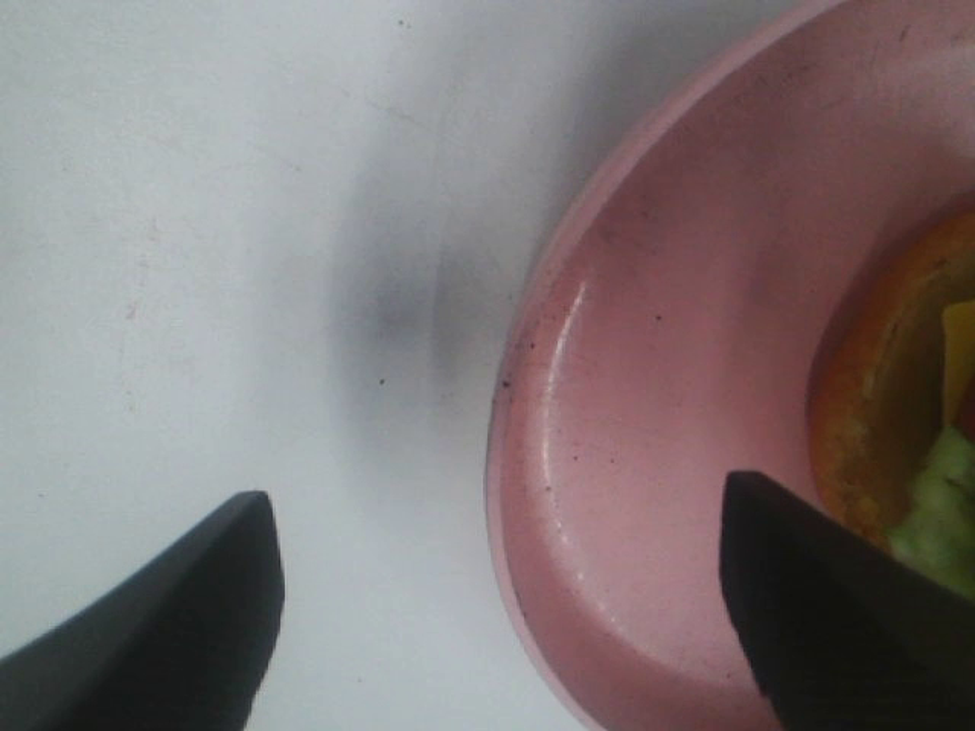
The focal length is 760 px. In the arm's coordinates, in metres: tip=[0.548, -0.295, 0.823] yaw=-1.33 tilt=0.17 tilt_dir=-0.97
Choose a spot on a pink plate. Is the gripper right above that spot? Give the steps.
Pink plate: pixel (692, 282)
Spot straight below the gripper: (447, 406)
Gap right in the image: about 0.050 m
Gap up in the image: about 0.029 m
Image right, in the arm's axes = (cos(yaw), sin(yaw)) = (cos(-1.33), sin(-1.33)) = (0.238, -0.971)
Image up, in the arm's axes = (-sin(yaw), cos(yaw)) = (0.971, 0.238)
Move = gap right * image right + gap up * image up = 0.050 * (0.238, -0.971) + 0.029 * (0.971, 0.238) = (0.040, -0.042) m
Goal = tip + move = (0.548, -0.295) + (0.040, -0.042) = (0.588, -0.337) m
Distance to move = sqrt(0.040^2 + (-0.042)^2) = 0.058 m
Lined up (within 0.02 m)? 0.058 >= 0.02, so no
